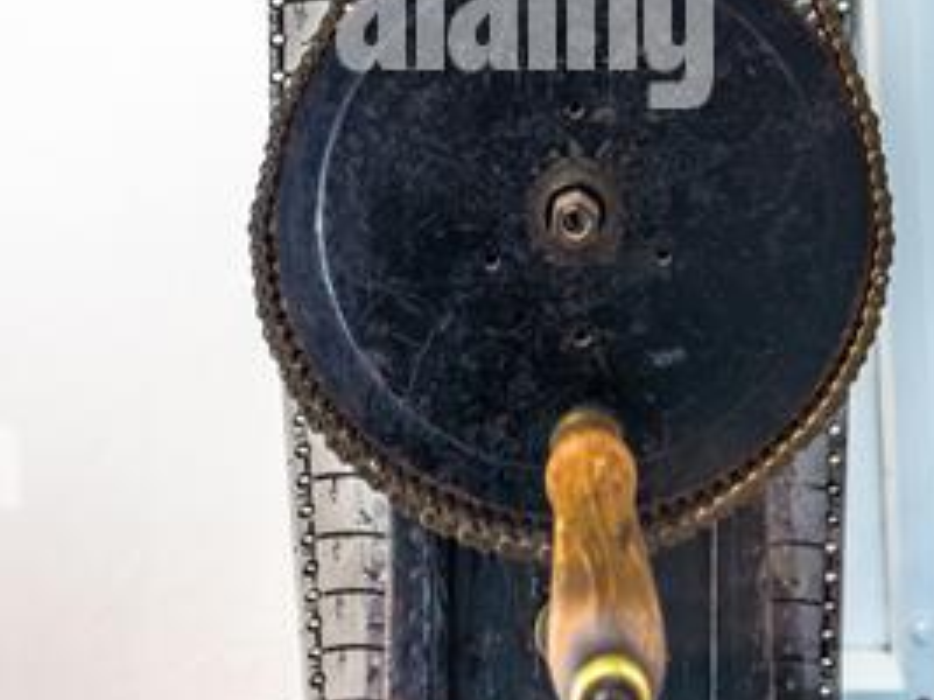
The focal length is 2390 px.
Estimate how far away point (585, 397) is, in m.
0.877
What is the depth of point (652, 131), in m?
0.880
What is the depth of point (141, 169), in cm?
127.5
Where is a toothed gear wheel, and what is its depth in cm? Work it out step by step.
Position in the image: (575, 246)
Opposite edges: (260, 302), (883, 190)
Size in pixels = √((883 - 260)² + (302 - 190)²) = 633 px
Real size ≈ 23.4 cm
Distance from the camera = focal length × real size / size in pixels = 2390 × 23.4 / 633 = 88.4 cm
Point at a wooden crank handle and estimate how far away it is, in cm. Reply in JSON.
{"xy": [599, 589], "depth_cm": 75.1}
